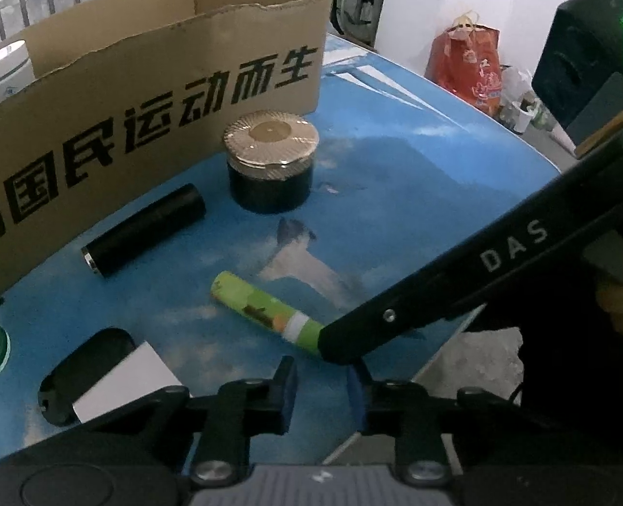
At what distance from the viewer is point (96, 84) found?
0.498 ft

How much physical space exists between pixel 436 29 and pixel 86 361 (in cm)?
142.8

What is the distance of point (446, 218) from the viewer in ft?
0.801

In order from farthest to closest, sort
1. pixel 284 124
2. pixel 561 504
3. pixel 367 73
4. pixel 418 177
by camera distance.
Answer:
1. pixel 367 73
2. pixel 418 177
3. pixel 284 124
4. pixel 561 504

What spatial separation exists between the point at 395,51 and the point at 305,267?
143.7 centimetres

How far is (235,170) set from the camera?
0.207 metres

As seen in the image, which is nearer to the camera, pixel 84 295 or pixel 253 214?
pixel 84 295

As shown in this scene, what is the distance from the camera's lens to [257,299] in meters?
0.174

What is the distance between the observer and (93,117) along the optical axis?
0.164 metres

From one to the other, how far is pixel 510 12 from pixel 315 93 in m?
1.542

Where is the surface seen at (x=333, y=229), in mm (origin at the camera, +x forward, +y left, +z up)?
(228, -14, 15)

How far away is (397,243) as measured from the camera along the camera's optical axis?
0.226 metres

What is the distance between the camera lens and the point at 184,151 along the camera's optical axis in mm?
238

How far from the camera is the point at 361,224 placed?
23.3cm

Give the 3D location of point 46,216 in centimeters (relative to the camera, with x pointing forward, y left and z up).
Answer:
(17.8, 16.3, 2.6)

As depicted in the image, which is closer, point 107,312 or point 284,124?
point 107,312

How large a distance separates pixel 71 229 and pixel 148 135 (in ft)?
0.265

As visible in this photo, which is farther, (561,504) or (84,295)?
(84,295)

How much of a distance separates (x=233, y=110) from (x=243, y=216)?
82 millimetres

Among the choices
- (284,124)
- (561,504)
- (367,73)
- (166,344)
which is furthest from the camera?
(367,73)

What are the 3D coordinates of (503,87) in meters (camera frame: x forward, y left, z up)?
(1.274, -0.808, 0.727)

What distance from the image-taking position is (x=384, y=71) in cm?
38.9

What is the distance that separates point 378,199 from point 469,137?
0.150 metres
